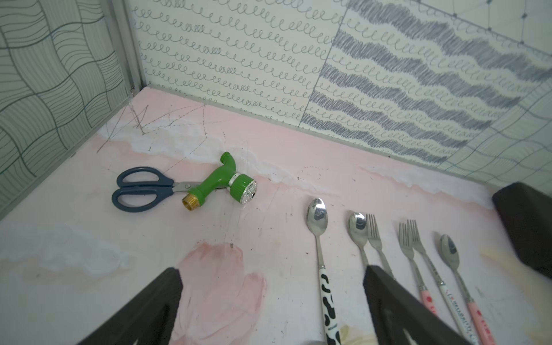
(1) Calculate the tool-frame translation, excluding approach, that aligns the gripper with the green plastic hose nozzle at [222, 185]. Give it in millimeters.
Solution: The in-plane displacement from the gripper axis to the green plastic hose nozzle at [222, 185] amounts to 78 millimeters to the left and 71 millimeters down.
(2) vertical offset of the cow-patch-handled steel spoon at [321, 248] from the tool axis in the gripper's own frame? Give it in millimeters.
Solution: The up/down move of the end effector in its own frame that lines it up with the cow-patch-handled steel spoon at [321, 248] is 146 millimeters down.
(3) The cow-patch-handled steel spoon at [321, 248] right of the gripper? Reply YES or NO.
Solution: YES
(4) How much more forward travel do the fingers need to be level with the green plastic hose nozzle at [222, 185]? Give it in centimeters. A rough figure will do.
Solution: 20 centimeters forward.
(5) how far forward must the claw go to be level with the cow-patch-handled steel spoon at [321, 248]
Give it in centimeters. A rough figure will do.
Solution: It's 15 centimeters.
